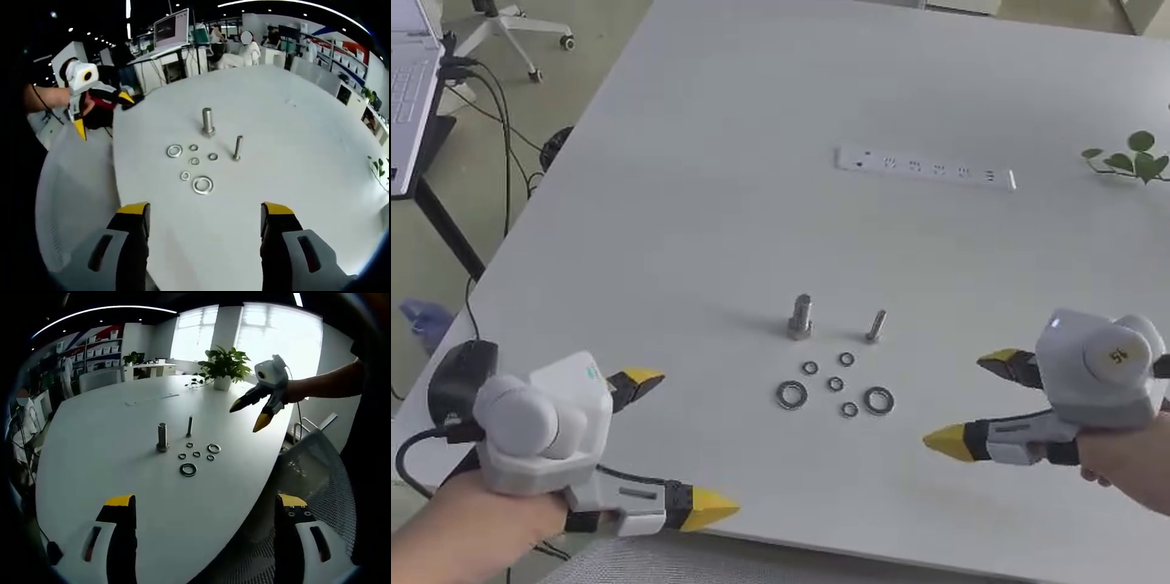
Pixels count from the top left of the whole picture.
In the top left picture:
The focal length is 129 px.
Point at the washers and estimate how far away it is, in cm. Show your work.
Position in the image: (202, 183)
Opposite edges: (192, 185), (213, 185)
Span in pixels = 213 - 192 = 21 px
True span ~ 3.6 cm
Depth = focal length * true span / span in pixels = 129 * 3.6 / 21 = 22.1 cm
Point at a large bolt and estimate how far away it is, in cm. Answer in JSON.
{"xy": [208, 122], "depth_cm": 26.1}
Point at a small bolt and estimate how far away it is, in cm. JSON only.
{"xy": [237, 147], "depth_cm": 21.5}
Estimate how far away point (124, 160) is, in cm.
27.1
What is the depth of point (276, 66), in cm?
74.1
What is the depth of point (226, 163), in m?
0.238
